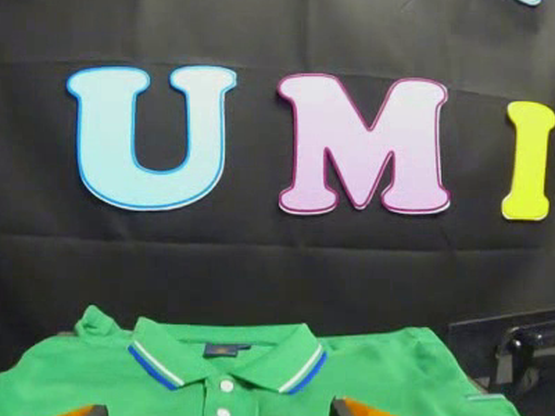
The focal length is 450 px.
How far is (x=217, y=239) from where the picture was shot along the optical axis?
32.98 inches

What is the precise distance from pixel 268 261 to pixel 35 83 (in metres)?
0.60

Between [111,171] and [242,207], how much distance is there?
0.845ft

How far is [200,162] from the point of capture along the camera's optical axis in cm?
82.0

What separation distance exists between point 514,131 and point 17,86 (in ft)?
3.49

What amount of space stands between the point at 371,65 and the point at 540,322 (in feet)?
2.15

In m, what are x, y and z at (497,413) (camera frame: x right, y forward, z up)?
(0.142, 0.225, -0.145)

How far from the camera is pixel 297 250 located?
86.7cm

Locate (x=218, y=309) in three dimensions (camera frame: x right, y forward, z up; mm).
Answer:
(-112, 845, -228)

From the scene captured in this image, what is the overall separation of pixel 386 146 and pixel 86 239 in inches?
24.51

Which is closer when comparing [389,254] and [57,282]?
[57,282]

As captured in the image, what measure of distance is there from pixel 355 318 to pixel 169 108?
60.4 cm

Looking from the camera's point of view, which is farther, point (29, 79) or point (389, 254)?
point (389, 254)

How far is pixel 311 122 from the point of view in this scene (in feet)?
2.82

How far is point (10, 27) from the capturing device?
0.70 metres

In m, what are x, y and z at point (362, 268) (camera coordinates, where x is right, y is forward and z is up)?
(0.174, 0.887, -0.139)

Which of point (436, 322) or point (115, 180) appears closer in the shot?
point (115, 180)

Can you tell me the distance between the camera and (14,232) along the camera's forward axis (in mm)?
742

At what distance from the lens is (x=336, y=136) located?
0.87 metres

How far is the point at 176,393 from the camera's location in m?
0.27

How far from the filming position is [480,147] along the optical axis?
908 mm
